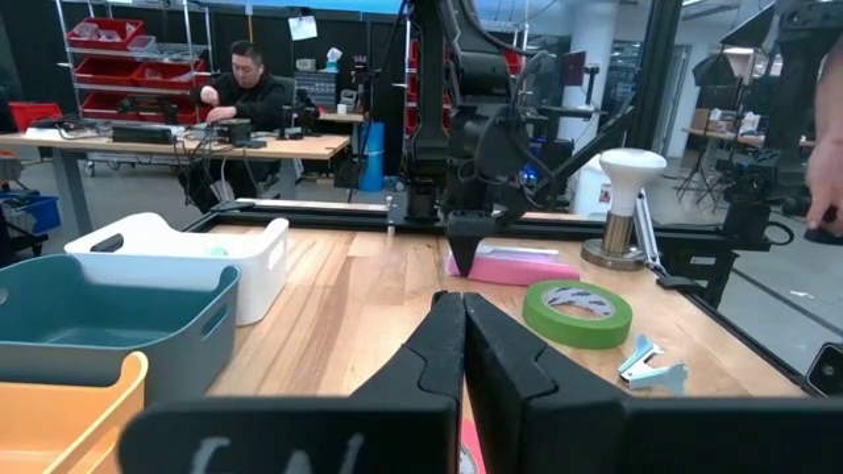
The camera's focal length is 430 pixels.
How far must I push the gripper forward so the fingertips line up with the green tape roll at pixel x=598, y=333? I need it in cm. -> 28.7 cm.
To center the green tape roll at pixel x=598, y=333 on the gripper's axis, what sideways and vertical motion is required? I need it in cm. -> Right: 17.0 cm, down: 18.6 cm.
